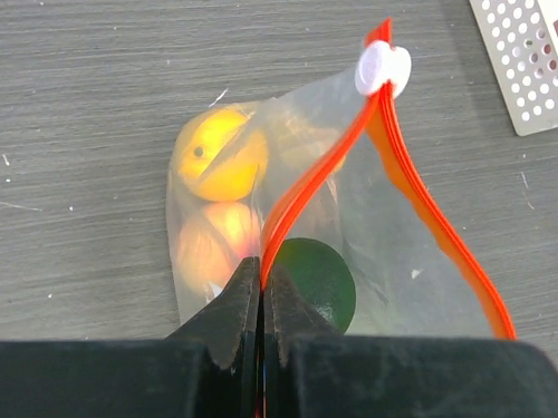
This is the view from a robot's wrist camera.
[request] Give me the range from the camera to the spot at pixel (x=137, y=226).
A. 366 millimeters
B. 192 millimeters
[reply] A
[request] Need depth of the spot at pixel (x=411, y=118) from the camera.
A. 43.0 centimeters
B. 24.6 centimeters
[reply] A
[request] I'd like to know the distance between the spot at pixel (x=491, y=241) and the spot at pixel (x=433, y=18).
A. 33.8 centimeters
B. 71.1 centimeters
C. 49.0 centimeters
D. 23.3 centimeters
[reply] D
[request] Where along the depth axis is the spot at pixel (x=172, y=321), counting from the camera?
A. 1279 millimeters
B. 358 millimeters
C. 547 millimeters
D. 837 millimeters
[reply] B
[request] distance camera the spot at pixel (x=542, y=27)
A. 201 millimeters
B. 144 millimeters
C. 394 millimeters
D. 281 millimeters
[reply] C
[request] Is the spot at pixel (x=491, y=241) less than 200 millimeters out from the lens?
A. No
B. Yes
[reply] A
